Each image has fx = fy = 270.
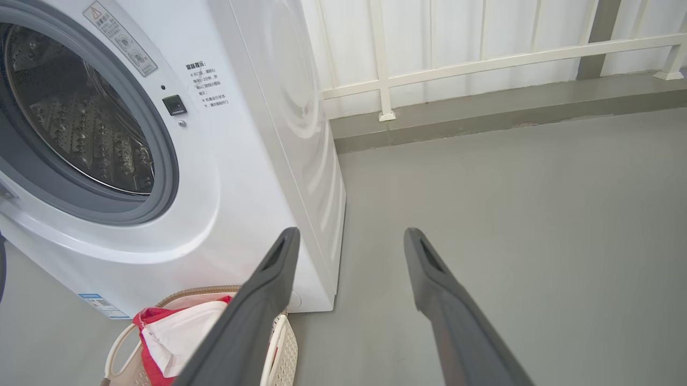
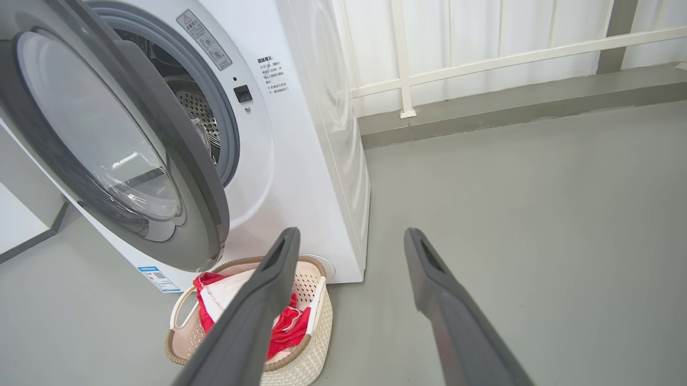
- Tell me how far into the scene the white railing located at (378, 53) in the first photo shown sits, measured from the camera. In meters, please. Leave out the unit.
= 1.085
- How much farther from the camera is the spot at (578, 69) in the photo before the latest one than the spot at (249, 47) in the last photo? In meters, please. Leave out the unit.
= 0.768
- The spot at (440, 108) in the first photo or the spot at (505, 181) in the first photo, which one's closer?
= spot at (505, 181) in the first photo
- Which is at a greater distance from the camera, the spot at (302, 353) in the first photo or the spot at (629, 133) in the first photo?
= spot at (629, 133) in the first photo
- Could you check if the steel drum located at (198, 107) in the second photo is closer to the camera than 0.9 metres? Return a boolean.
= True
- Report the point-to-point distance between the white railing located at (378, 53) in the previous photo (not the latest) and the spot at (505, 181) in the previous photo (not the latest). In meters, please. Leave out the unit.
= 0.711
